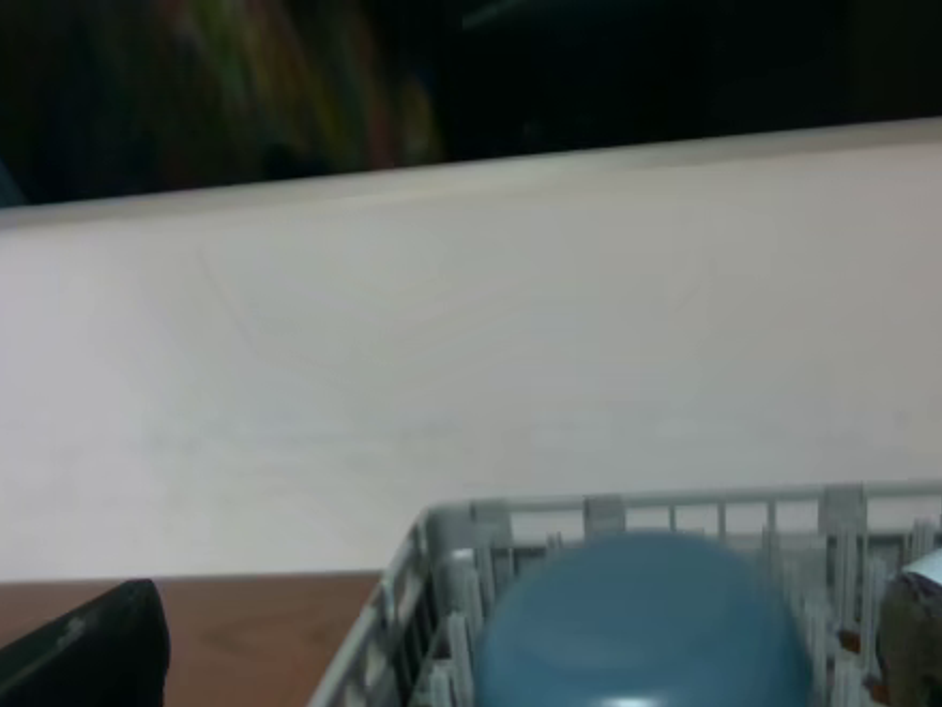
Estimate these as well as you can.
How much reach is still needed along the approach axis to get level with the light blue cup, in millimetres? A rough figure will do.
203mm

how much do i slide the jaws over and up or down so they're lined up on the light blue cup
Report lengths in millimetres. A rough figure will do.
right by 61mm; down by 203mm

